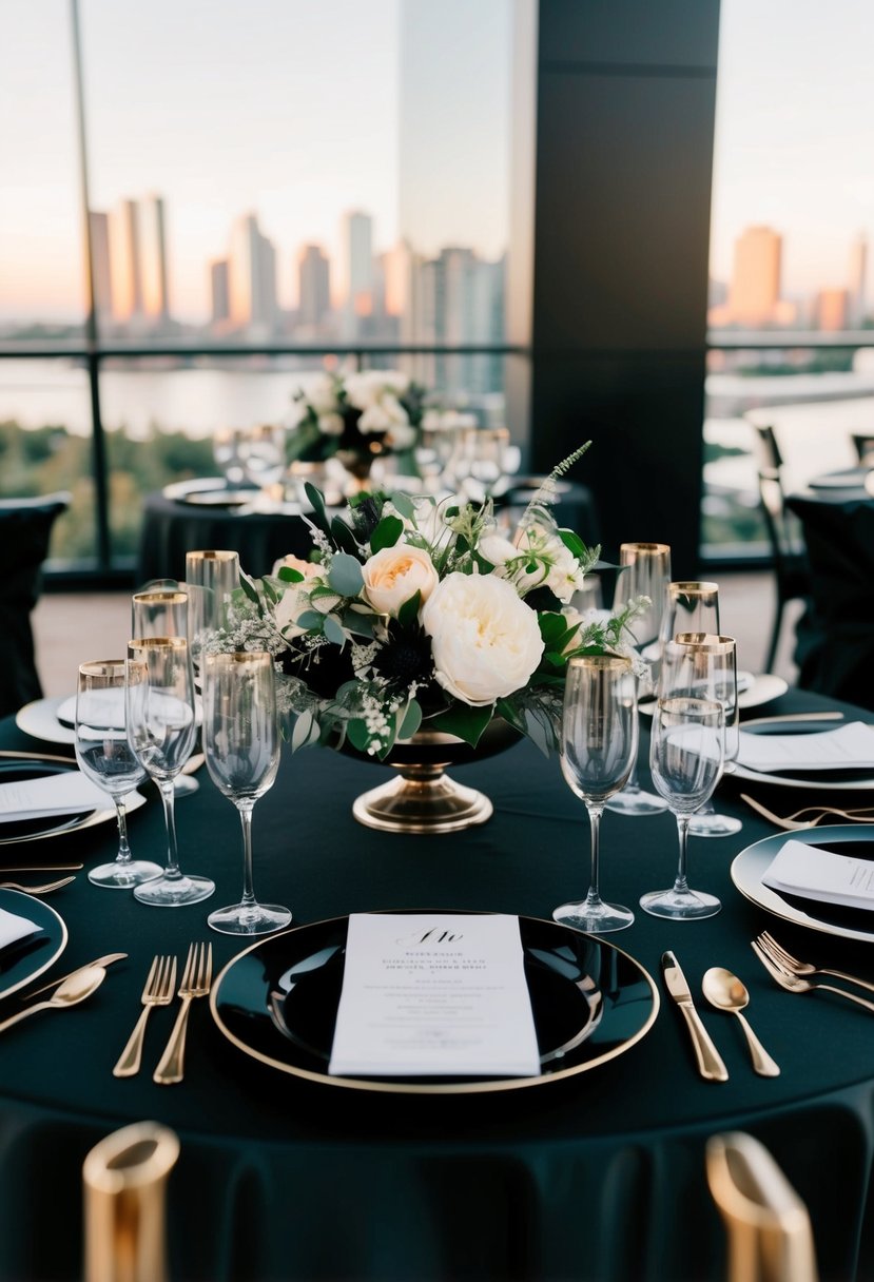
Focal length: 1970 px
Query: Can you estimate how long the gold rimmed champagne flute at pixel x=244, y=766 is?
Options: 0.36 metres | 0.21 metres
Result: 0.21 metres
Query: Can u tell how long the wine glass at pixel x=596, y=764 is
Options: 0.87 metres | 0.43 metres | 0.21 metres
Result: 0.21 metres
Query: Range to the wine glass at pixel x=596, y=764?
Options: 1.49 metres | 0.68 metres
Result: 1.49 metres
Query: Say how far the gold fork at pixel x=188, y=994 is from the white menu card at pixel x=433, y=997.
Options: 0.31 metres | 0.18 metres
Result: 0.18 metres
